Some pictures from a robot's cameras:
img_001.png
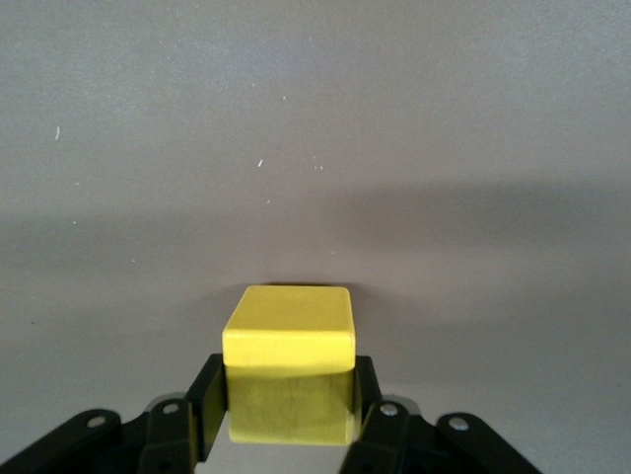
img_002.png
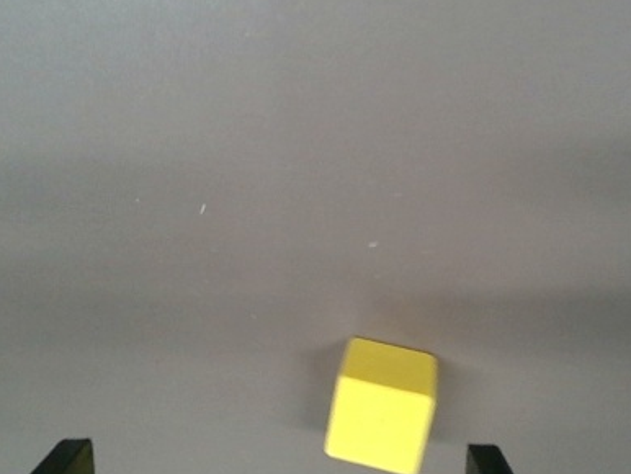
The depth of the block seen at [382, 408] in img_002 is 0.319 m.
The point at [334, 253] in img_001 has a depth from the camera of 0.192 m.
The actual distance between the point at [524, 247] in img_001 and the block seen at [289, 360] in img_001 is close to 0.127 m.
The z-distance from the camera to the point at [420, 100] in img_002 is 0.322 m.
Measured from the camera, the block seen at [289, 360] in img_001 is 0.141 m away.
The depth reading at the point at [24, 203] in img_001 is 0.195 m.
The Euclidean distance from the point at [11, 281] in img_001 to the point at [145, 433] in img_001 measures 0.156 m.
